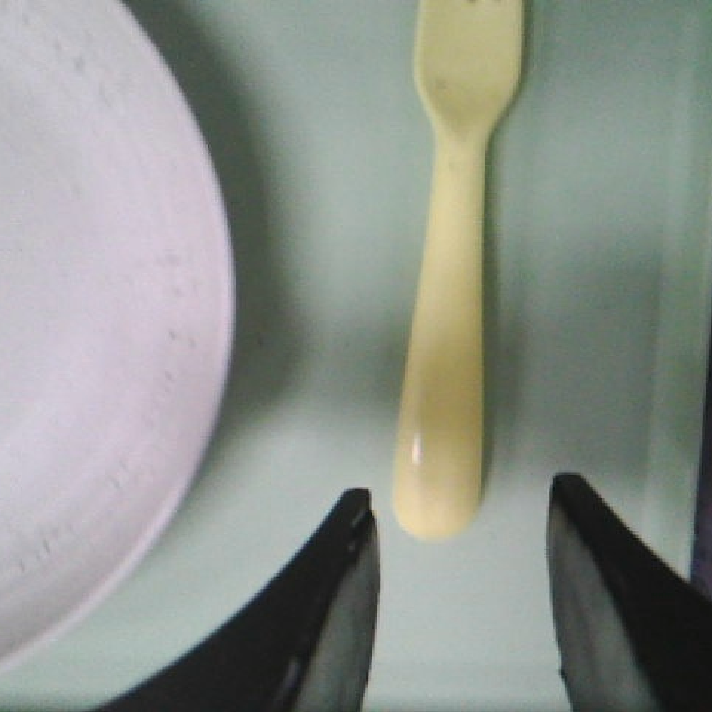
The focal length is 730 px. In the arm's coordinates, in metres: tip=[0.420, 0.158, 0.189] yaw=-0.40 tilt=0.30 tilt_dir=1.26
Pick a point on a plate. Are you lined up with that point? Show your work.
Plate: pixel (110, 282)
Where the gripper would land: (480, 452)
Gap right in the image ≈ -0.086 m
Gap up in the image ≈ 0.044 m
Image right, in the arm's axes = (cos(yaw), sin(yaw)) = (cos(-0.40), sin(-0.40)) = (0.921, -0.389)
Image up, in the arm's axes = (-sin(yaw), cos(yaw)) = (0.389, 0.921)
Move = gap right × image right + gap up × image up = -0.086 × (0.921, -0.389) + 0.044 × (0.389, 0.921) = (-0.062, 0.074) m
New position = tip + move = (0.420, 0.158) + (-0.062, 0.074) = (0.358, 0.232) m
Length of the move = √((-0.062)² + 0.074²) = 0.097 m
Lined up (within 0.02 m)? 0.097 ≥ 0.02, so no
